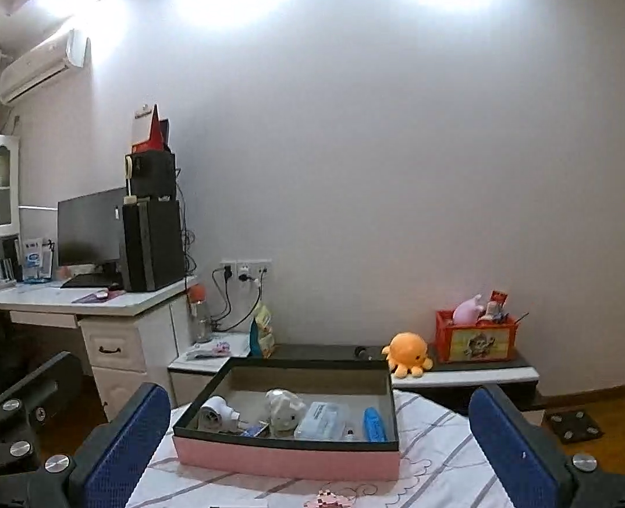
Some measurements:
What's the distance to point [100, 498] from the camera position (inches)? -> 2 inches
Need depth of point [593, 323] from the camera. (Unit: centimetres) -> 138 centimetres
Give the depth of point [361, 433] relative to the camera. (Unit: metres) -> 0.44 metres
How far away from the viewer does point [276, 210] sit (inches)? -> 61 inches
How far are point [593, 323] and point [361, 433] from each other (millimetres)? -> 1653 millimetres
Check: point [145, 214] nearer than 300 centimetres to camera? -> yes
